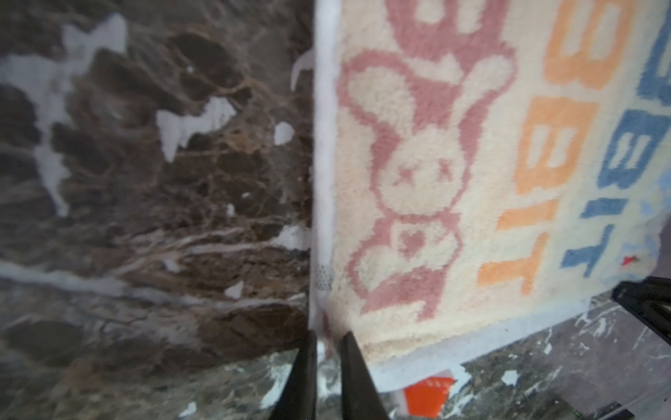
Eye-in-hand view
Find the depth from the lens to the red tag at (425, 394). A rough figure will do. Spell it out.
fourteen centimetres

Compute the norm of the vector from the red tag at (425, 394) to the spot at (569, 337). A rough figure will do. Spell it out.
fifteen centimetres

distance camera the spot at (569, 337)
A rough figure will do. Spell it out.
nineteen centimetres

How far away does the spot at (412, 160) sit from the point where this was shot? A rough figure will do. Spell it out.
eight centimetres

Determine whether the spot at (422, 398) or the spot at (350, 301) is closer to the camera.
the spot at (350, 301)

